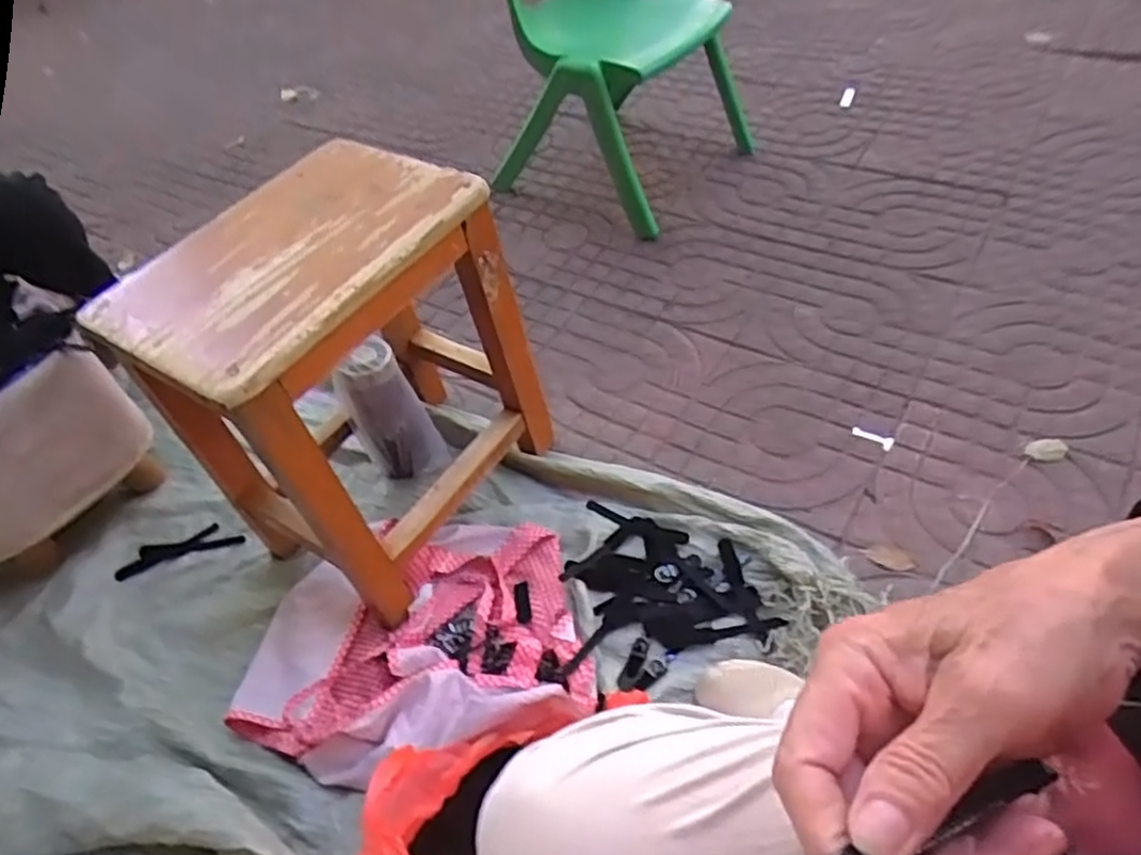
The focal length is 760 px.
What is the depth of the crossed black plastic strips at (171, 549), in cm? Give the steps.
Opposite edges: (114, 575), (242, 535)
True size: about 17.0 cm
Size in the image = sqrt((242 - 114)^2 + (575 - 535)^2) = 134 px
Depth = focal length * true size / size in the image = 760 * 17.0 / 134 = 96.4 cm
